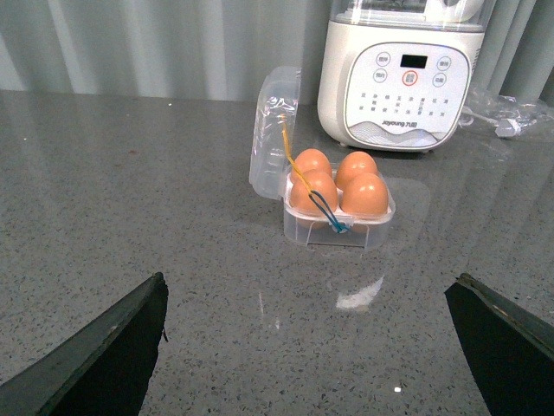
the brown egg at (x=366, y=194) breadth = 3.7 centimetres
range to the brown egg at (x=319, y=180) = 29.5 centimetres
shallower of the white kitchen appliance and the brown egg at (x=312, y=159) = the brown egg
